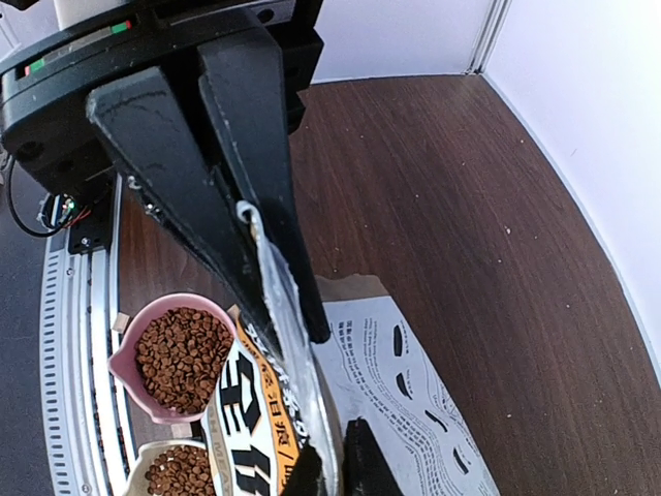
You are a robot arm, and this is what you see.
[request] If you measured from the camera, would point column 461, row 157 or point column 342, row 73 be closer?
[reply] point column 461, row 157
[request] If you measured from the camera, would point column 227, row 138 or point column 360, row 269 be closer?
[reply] point column 227, row 138
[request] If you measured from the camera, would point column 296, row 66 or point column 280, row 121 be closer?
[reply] point column 280, row 121
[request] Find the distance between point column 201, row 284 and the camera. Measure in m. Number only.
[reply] 0.390
